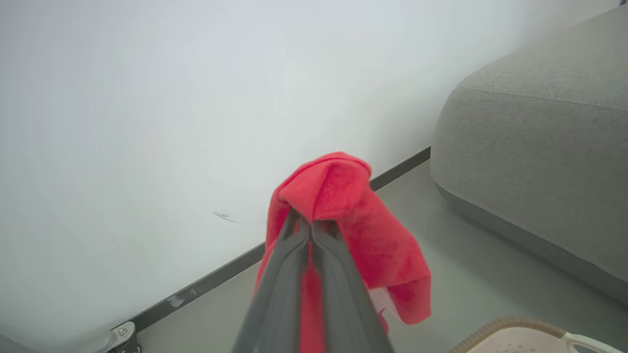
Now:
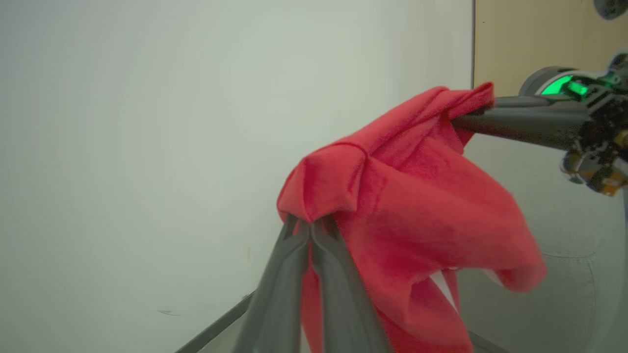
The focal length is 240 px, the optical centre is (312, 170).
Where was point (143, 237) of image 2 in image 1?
[202, 123]
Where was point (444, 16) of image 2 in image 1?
out of view
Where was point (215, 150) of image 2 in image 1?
[285, 14]
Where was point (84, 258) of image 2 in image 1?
[137, 140]
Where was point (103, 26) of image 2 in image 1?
out of view
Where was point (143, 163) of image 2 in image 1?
[196, 20]
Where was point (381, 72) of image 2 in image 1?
out of view
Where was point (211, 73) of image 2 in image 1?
out of view
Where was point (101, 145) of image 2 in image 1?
out of view
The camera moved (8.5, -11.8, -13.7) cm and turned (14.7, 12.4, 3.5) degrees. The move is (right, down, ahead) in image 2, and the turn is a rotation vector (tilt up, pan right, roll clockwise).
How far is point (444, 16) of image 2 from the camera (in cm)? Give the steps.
Same point in image 1: out of view, so can't triangulate
Estimated depth ≈ 128.8 cm
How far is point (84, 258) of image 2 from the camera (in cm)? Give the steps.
Same point in image 1: (137, 140)
Lens distortion: too large to triangulate
Estimated depth ≈ 46.7 cm
